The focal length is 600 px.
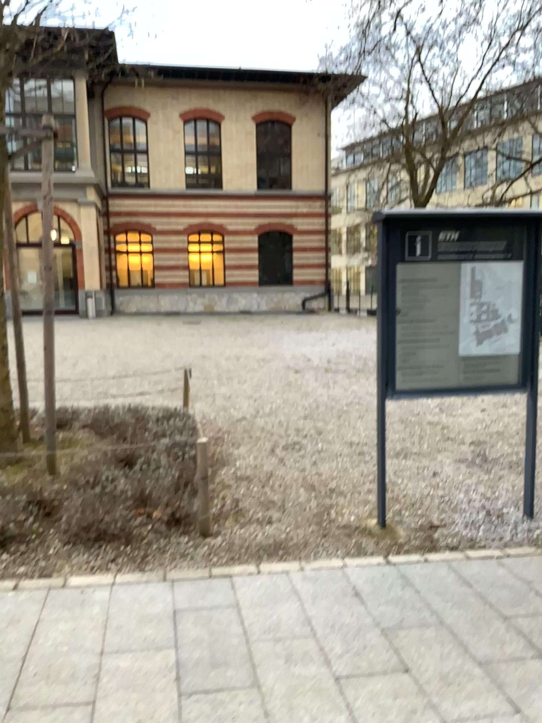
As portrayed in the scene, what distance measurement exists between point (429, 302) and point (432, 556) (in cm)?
152

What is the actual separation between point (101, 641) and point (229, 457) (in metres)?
2.47

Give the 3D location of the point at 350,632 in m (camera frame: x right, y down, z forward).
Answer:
(0.35, 1.22, 2.63)

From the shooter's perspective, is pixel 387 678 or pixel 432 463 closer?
pixel 387 678

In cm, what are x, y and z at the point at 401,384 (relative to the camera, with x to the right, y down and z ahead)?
(82, 19, 378)

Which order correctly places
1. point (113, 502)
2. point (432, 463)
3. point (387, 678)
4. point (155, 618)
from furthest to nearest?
point (432, 463) → point (113, 502) → point (155, 618) → point (387, 678)

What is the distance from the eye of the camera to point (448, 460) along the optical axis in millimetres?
4883

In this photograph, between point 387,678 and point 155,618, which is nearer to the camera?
point 387,678

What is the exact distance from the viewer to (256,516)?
154 inches

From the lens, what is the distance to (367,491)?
14.4 ft

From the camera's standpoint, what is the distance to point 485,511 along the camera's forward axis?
4.05m

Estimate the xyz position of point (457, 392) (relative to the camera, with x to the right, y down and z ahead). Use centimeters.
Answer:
(121, 25, 389)

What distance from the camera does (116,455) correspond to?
4656 mm

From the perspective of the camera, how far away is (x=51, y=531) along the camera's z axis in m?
3.59

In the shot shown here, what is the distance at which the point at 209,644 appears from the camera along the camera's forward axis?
254 cm

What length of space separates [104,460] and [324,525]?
1.78 metres

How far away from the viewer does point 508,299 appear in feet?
12.6

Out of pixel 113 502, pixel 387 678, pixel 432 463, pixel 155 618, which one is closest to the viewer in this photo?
pixel 387 678

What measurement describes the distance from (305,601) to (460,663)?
76 cm

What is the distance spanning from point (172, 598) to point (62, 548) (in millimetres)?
888

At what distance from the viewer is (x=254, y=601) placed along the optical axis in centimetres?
289

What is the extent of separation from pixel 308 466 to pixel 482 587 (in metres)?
1.92
